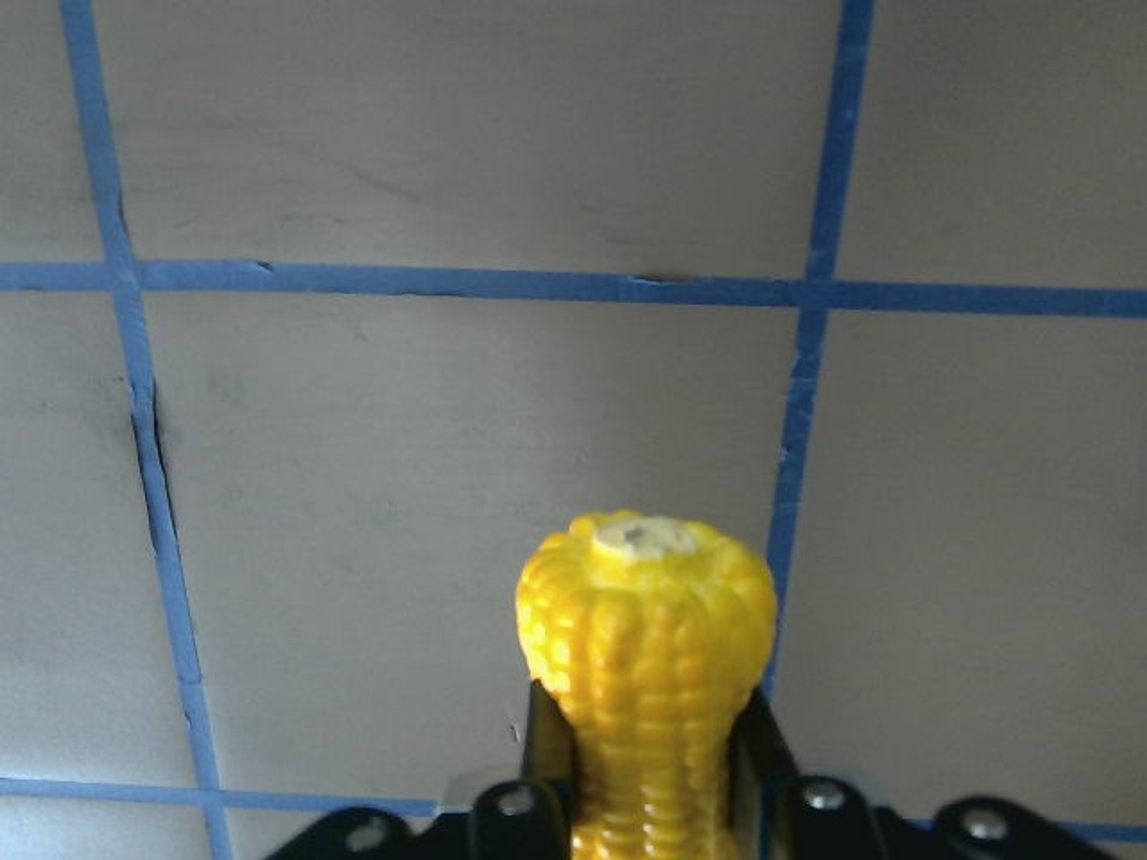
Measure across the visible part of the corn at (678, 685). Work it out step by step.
True size ≈ 3.6 cm
Endpoints: (543, 685), (753, 685)
Size in pixels = 753 - 543 = 210 px
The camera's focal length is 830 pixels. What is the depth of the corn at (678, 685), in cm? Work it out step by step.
Depth = focal length · true size / size in pixels = 830 · 3.6 / 210 = 14.2 cm
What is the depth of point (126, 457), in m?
0.313
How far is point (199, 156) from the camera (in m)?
0.273
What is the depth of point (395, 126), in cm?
26.7
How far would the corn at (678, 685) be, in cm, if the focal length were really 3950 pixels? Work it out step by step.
Depth = focal length · true size / size in pixels = 3950 · 3.6 / 210 = 67.7 cm
